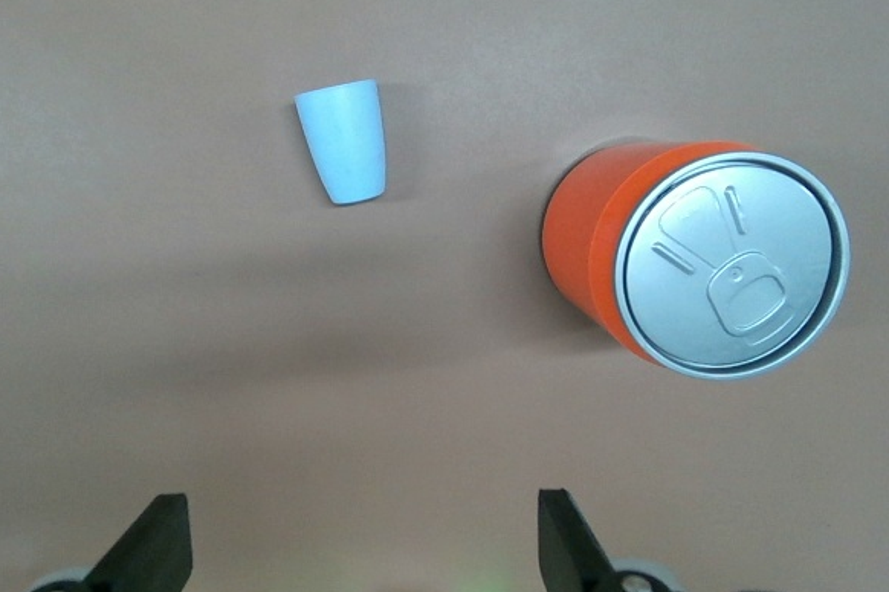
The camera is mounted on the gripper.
alignment offset from the gripper axis to the cup:
4.3 cm left / 14.6 cm up
